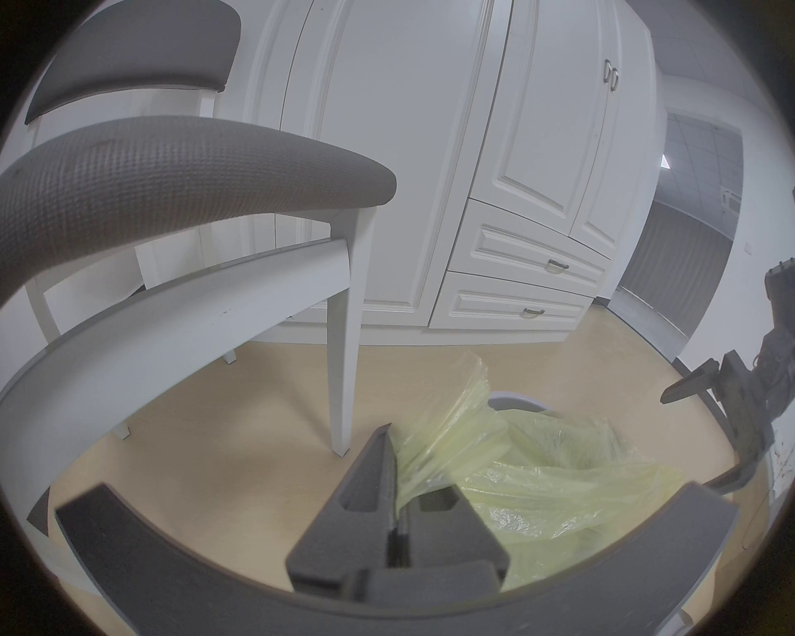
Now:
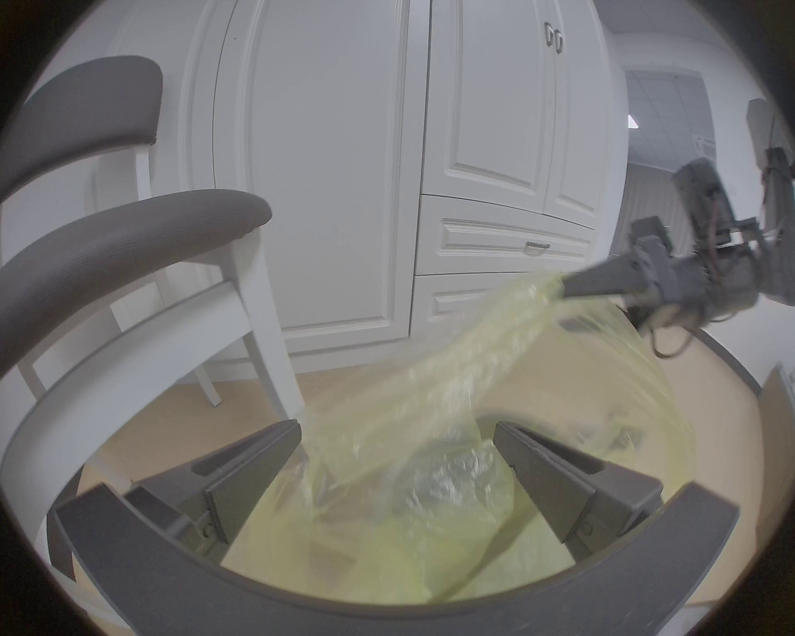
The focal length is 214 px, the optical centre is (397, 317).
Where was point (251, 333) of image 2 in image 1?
[346, 292]
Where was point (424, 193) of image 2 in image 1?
[471, 197]
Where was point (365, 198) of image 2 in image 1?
[418, 191]
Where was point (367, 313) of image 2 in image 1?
[395, 297]
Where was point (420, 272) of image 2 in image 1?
[452, 268]
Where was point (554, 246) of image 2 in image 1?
[572, 268]
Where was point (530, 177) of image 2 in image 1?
[564, 201]
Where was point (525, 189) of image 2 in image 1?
[557, 211]
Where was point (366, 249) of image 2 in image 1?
[409, 238]
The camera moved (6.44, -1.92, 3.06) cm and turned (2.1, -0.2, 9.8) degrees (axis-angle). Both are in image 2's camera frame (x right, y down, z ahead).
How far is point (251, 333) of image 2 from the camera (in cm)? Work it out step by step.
In image 1: (346, 292)
Lens distortion: too large to triangulate
Estimated depth ≈ 14.1 cm
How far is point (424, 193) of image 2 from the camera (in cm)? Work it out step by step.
In image 1: (471, 197)
Lens distortion: too large to triangulate
Estimated depth ≈ 40.7 cm
